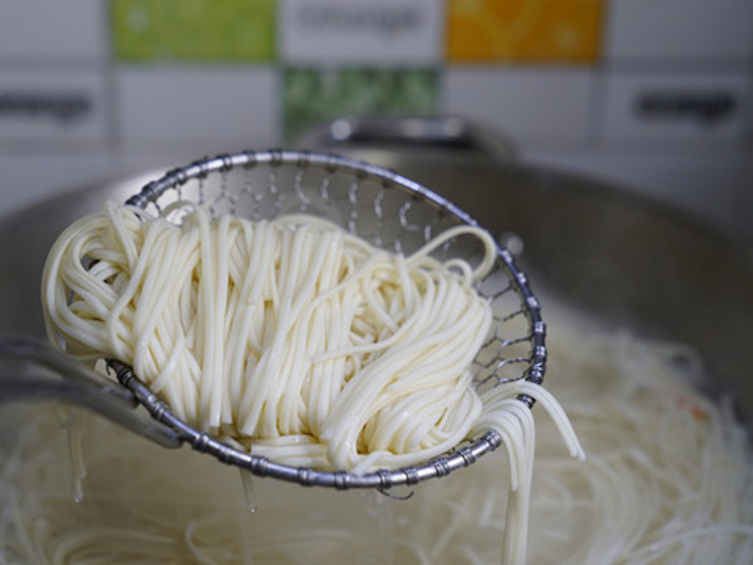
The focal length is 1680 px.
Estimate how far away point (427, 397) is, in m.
0.588
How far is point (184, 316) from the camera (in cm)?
58.9
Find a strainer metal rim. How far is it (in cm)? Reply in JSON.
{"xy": [309, 473], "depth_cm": 55.3}
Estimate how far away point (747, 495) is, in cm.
68.4
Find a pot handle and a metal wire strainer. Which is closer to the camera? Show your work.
Pot handle: pixel (411, 135), depth: about 81.9 cm
Metal wire strainer: pixel (375, 223), depth: about 68.7 cm
Depths: 68.7 < 81.9
Answer: metal wire strainer
